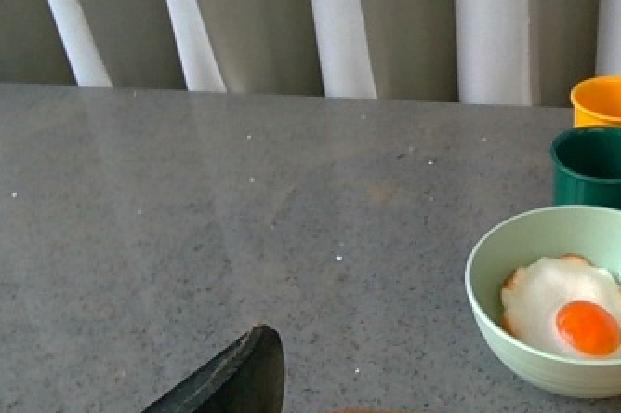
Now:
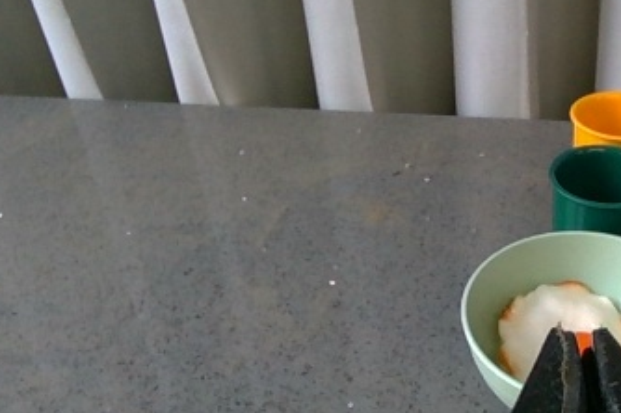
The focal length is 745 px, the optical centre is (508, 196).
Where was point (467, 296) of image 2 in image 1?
[470, 266]
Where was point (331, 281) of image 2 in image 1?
[338, 257]
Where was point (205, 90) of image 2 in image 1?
[213, 77]
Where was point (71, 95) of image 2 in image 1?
[81, 83]
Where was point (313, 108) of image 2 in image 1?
[318, 95]
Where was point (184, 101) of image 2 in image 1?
[192, 88]
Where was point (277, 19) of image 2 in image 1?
[284, 8]
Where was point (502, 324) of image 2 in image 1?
[505, 293]
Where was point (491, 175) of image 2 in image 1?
[493, 159]
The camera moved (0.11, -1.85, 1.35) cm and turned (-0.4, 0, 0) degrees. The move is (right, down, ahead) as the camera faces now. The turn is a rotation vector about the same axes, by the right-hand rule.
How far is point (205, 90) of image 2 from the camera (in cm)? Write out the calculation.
Same point in image 1: (213, 77)
Lens distortion: small
Without the rotation = (213, 77) rotated by (0.4, 0, 0) degrees = (213, 72)
Shift in y = 72 - 90 = -18 px
Pixels from centre = 72 - 196 = -124 px
Depth = (focal length * move down - pixels from centre * move ahead) / shift = (745 * (-1.85) - (-124) * 1.35) / (-18) = (-1378.25 - (-167.4)) / (-18) = -1210.85 / (-18) = 67.3 cm
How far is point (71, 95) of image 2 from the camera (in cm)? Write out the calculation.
Same point in image 1: (81, 83)
Lens distortion: small
Without the rotation = (81, 83) rotated by (0.4, 0, 0) degrees = (81, 78)
Shift in y = 78 - 95 = -17 px
Pixels from centre = 78 - 196 = -118 px
Depth = (focal length * move down - pixels from centre * move ahead) / shift = (745 * (-1.85) - (-118) * 1.35) / (-17) = (-1378.25 - (-159.3)) / (-17) = -1218.95 / (-17) = 71.7 cm
